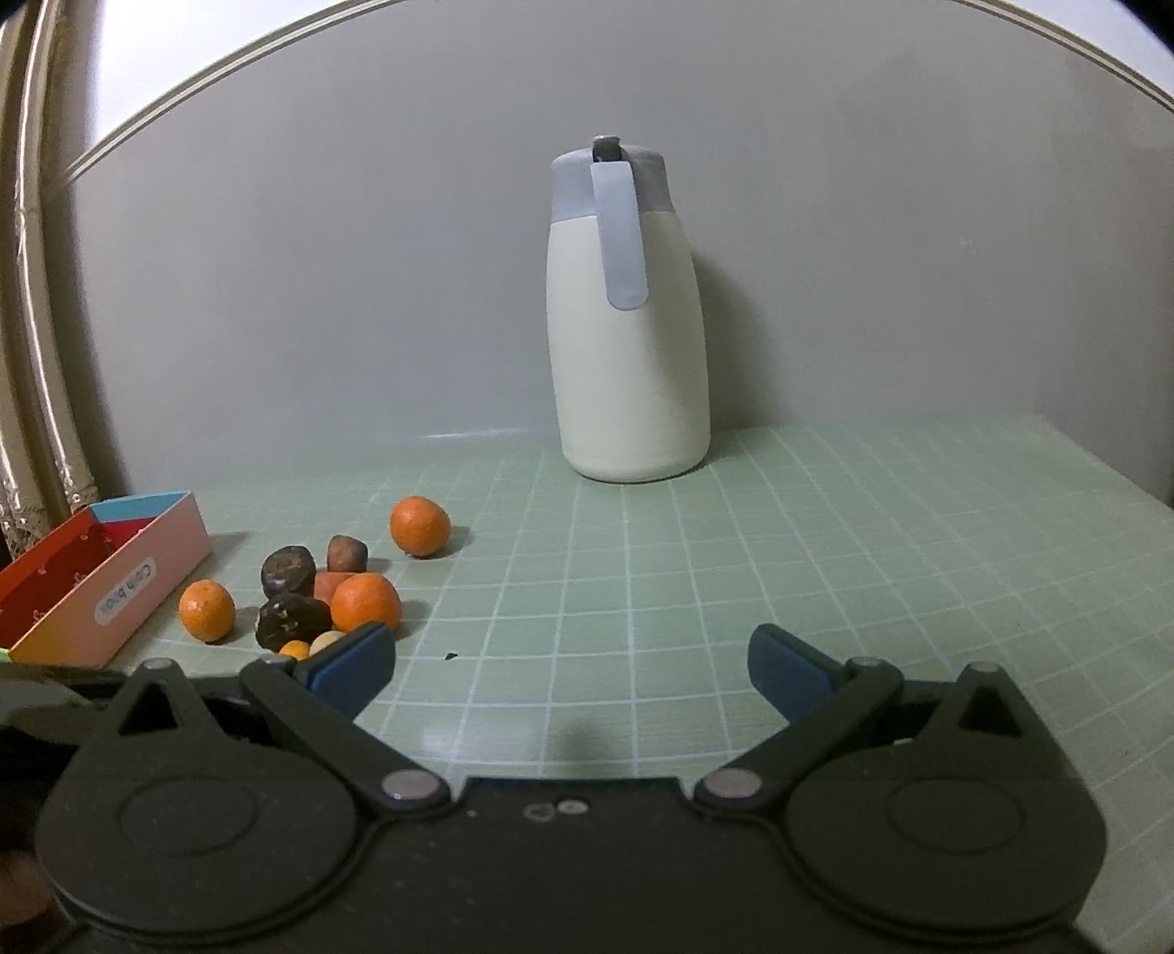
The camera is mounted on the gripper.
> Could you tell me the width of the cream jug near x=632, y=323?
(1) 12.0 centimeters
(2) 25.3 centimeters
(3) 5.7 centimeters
1
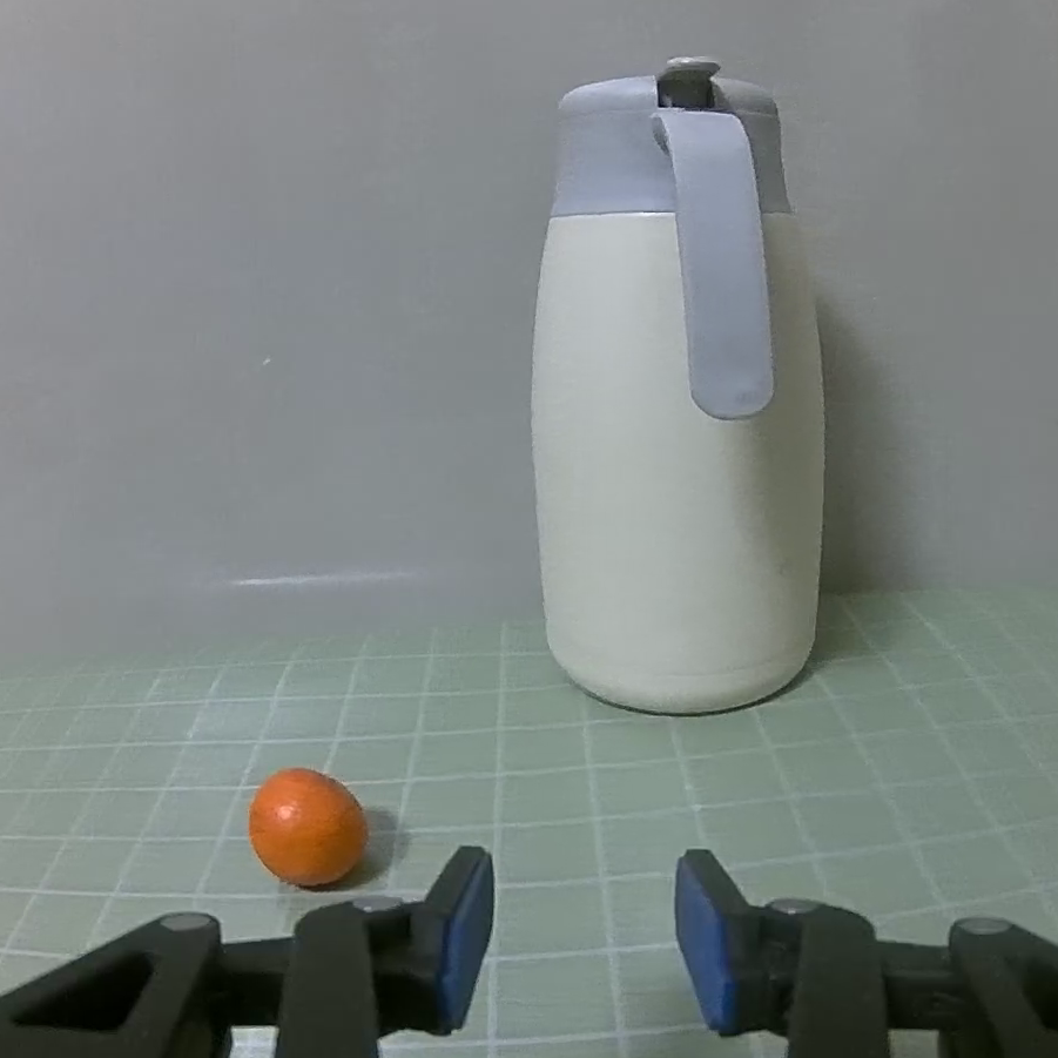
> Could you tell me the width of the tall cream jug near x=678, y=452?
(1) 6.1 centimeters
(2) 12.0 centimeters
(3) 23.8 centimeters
2
